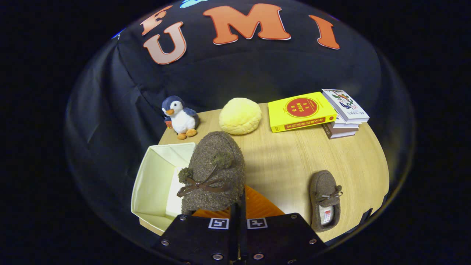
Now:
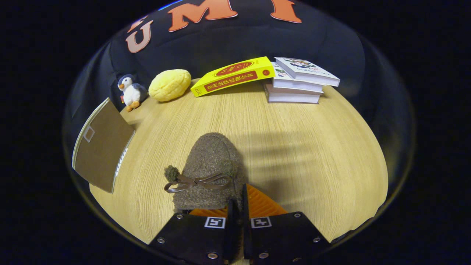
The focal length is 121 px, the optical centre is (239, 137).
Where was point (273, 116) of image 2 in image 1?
[334, 150]
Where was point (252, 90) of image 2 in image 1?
[315, 127]
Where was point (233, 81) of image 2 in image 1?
[308, 123]
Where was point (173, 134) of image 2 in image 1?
[276, 170]
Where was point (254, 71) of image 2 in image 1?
[324, 117]
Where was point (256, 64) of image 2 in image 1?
[321, 107]
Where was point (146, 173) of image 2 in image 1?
hidden
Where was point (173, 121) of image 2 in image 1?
[268, 158]
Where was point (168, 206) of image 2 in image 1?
hidden
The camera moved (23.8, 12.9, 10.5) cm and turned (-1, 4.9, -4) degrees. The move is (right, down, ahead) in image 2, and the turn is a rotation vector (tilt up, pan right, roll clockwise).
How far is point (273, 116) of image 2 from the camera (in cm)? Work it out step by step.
In image 1: (334, 150)
Lens distortion: too large to triangulate
Estimated depth ≈ 25.7 cm
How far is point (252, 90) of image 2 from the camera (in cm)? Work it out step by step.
In image 1: (315, 127)
Lens distortion: too large to triangulate
Estimated depth ≈ 34.4 cm
